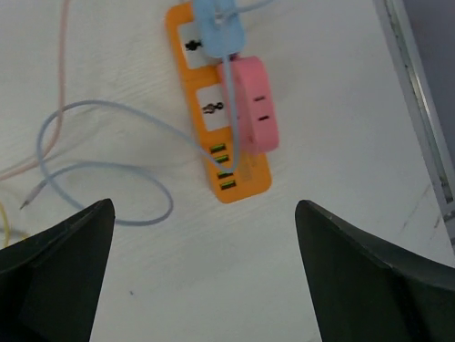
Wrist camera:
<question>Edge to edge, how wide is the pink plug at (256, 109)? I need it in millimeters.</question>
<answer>Roughly 25mm</answer>
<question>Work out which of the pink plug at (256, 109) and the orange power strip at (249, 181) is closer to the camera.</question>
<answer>The pink plug</answer>
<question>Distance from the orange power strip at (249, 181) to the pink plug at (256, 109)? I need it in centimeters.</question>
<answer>Roughly 8.3cm</answer>
